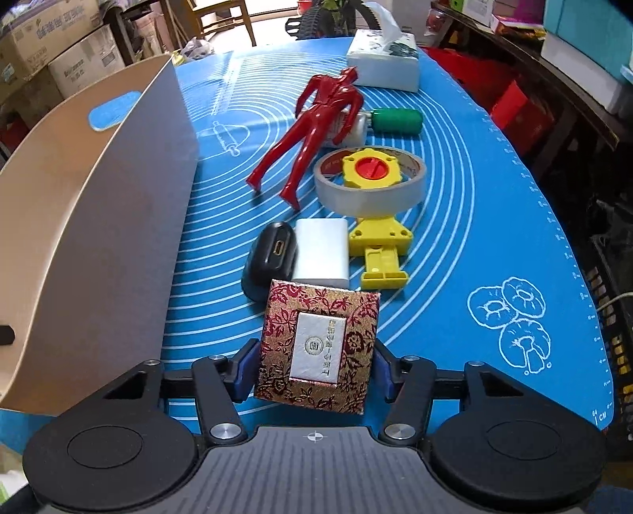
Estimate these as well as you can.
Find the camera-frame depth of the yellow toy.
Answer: around 7.2 inches
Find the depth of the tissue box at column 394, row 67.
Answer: around 11.0 inches
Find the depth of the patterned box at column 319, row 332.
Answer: around 4.7 inches
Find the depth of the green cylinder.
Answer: around 9.8 inches
